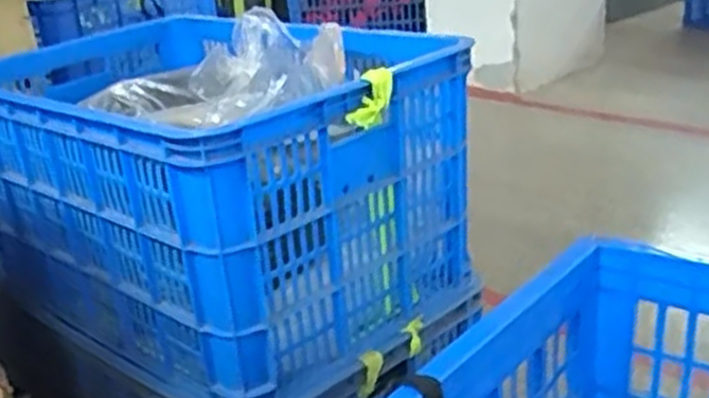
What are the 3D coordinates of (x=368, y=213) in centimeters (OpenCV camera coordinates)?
(1.4, 1.5, 89.7)

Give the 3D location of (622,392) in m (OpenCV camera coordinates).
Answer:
(0.283, 0.206, 0.907)

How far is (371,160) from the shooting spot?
2.879ft

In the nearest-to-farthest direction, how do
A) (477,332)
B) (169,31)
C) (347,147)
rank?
1. (477,332)
2. (347,147)
3. (169,31)

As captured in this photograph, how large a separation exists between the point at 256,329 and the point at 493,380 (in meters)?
0.227

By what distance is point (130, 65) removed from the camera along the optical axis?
132.4 cm

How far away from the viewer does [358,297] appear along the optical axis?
3.005 feet

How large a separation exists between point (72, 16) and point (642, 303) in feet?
4.132

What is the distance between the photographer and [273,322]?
2.704 feet

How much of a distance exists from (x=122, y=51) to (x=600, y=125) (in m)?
1.432

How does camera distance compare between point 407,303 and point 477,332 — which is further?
point 407,303

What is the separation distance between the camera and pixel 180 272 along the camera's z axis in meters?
0.819

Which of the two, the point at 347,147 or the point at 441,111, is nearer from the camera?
the point at 347,147

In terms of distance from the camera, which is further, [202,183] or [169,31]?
[169,31]

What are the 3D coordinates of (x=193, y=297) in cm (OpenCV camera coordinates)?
(-15.7, 9.7, 81.1)

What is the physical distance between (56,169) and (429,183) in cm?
42.7

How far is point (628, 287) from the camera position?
34.00 inches

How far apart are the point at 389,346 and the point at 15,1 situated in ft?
2.404

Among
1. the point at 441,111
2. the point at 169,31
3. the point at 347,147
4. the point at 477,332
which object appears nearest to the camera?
the point at 477,332

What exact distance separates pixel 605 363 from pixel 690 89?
2021mm

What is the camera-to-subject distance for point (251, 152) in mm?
753

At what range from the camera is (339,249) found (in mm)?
879

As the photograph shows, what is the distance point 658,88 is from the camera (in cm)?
280.3
